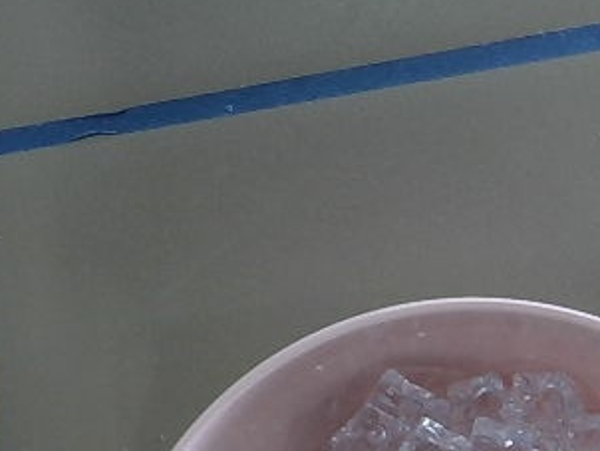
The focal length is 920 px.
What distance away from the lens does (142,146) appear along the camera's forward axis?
36.4 cm

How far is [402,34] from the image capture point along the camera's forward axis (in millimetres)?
358

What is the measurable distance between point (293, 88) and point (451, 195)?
0.243 ft

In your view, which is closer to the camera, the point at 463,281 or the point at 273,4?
the point at 463,281

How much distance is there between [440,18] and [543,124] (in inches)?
2.22

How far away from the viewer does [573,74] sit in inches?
13.70

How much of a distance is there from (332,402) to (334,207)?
0.09 metres

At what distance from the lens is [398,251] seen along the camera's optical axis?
347 mm

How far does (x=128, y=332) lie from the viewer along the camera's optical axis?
13.95 inches

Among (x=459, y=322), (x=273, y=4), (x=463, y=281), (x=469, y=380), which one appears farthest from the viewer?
(x=273, y=4)

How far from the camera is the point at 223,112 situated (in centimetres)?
36.2

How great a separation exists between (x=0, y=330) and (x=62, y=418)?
0.140 feet

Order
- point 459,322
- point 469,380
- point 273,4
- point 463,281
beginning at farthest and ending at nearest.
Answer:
point 273,4 → point 463,281 → point 469,380 → point 459,322

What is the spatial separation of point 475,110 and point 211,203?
107 millimetres

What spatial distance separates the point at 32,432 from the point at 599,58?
25.8cm

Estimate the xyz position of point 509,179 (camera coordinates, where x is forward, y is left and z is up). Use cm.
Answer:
(34.5, -7.8, 1.7)

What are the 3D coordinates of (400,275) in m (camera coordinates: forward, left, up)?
(0.345, -0.038, -0.019)

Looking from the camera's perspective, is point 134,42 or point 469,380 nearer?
point 469,380

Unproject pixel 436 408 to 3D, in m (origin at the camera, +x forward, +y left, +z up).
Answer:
(0.298, -0.045, -0.060)

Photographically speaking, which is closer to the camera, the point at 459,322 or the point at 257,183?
the point at 459,322

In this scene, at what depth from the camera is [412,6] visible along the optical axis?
1.176ft

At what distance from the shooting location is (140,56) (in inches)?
14.51

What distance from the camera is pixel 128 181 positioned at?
362mm
